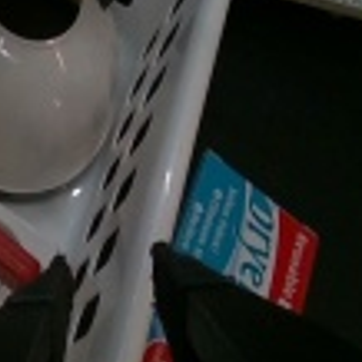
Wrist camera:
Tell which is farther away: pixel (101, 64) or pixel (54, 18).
Pixel (54, 18).
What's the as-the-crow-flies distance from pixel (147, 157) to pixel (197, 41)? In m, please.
Roughly 0.048 m.
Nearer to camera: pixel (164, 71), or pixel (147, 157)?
Pixel (147, 157).
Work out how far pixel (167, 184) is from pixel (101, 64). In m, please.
Roughly 0.096 m.
